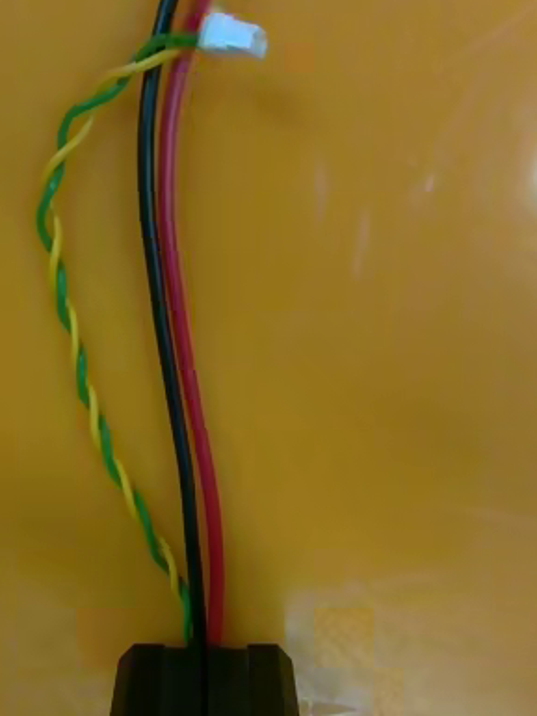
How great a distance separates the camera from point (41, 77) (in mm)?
83

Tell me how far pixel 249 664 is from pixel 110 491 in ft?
0.098

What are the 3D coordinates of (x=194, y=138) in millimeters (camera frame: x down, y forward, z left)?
(-26, 86, 9)

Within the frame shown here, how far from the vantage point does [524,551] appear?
107 millimetres

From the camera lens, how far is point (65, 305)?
92mm

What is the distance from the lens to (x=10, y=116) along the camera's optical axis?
0.276 feet

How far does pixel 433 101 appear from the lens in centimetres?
8.7

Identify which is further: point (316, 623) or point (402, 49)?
point (316, 623)

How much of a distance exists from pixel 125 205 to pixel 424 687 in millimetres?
82

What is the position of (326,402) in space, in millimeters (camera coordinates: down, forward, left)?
(6, 98, -7)

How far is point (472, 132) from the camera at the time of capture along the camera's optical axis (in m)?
0.089

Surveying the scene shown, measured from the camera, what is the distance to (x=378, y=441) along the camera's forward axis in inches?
3.95

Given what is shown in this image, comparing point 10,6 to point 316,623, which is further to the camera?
point 316,623

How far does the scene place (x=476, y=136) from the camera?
89 millimetres

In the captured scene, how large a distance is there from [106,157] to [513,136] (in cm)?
4.9

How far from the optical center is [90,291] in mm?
91

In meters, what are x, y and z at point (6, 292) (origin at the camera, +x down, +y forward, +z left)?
(-0.008, 0.091, 0.033)

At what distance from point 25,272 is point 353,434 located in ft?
0.156

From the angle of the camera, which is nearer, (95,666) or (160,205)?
(160,205)

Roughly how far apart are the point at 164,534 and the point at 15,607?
2.5 cm
